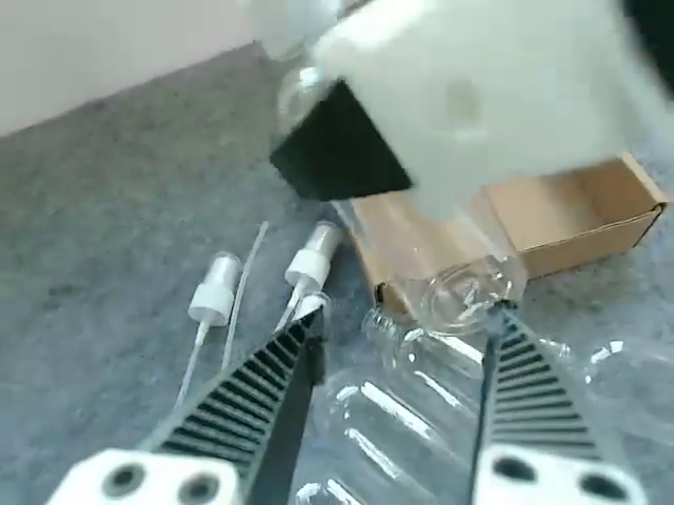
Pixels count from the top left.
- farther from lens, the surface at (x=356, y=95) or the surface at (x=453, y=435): the surface at (x=453, y=435)
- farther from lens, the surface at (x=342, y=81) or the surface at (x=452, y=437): the surface at (x=452, y=437)
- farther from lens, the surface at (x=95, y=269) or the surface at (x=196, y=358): the surface at (x=95, y=269)
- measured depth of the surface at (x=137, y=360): 27.2 cm
